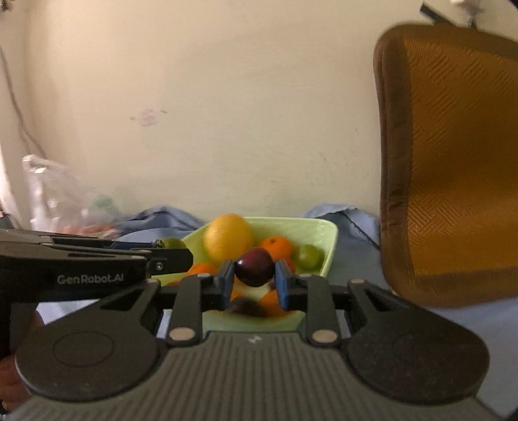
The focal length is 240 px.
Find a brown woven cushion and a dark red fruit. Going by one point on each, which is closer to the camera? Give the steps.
Brown woven cushion: at (427, 259), depth ≈ 21.9 cm
Dark red fruit: at (254, 268), depth ≈ 13.7 cm
Depths: 13.7 < 21.9
Closer: dark red fruit
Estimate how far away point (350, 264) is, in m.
0.27
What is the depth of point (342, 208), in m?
0.31
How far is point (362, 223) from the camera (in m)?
0.30
